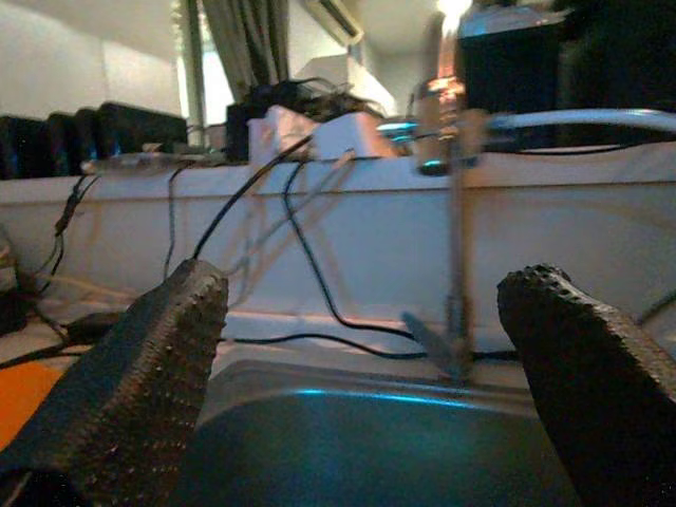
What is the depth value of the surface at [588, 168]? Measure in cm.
39.3 cm
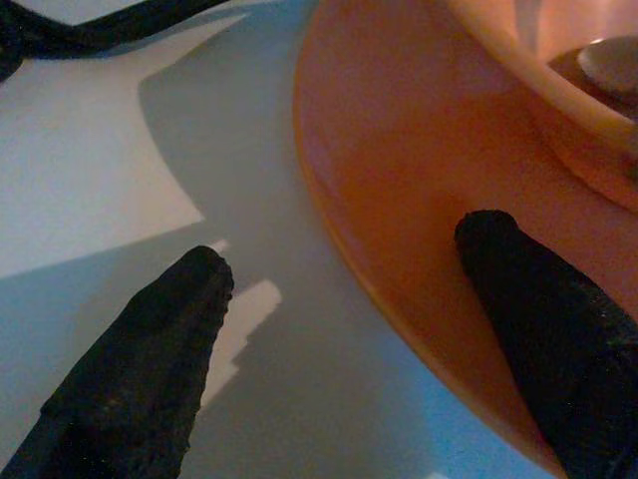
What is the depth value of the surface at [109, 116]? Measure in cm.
14.4 cm
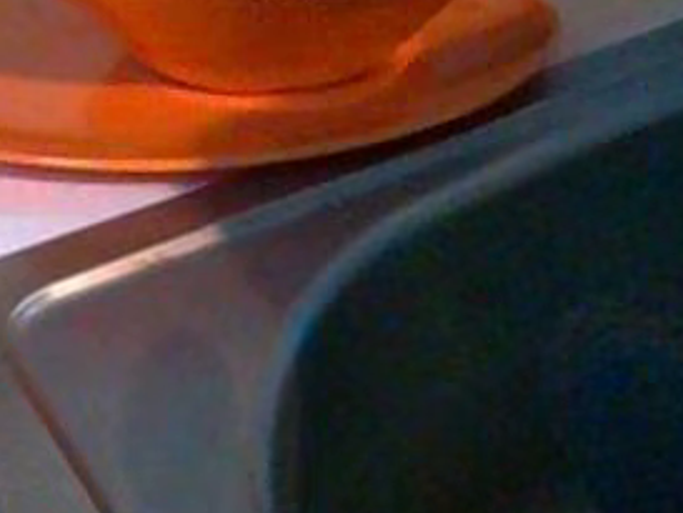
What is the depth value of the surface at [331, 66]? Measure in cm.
28.4 cm
